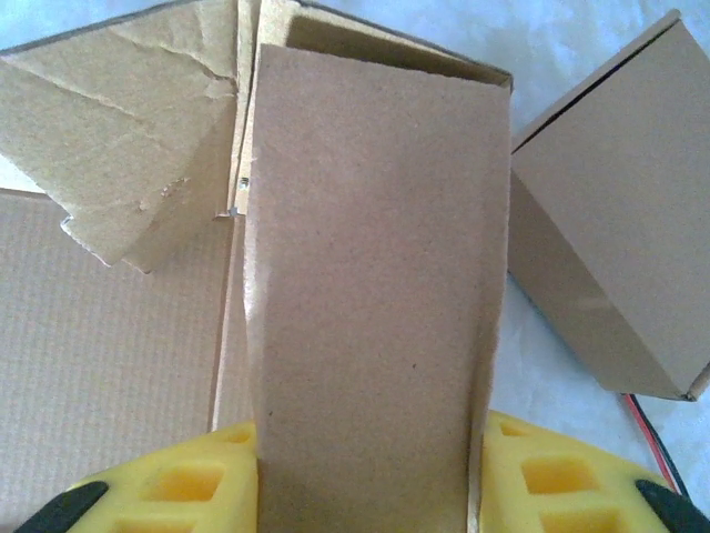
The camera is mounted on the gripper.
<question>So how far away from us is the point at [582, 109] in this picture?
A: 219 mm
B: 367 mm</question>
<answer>A</answer>
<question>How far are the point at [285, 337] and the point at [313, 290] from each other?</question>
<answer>9 mm</answer>
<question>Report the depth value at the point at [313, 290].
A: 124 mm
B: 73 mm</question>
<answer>B</answer>
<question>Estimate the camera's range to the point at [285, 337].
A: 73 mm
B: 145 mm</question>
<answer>A</answer>
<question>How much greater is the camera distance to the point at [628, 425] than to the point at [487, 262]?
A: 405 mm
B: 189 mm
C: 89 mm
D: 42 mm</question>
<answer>B</answer>
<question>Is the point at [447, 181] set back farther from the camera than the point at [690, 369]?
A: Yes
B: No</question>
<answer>B</answer>
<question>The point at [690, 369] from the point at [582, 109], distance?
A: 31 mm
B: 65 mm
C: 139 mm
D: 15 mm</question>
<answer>C</answer>
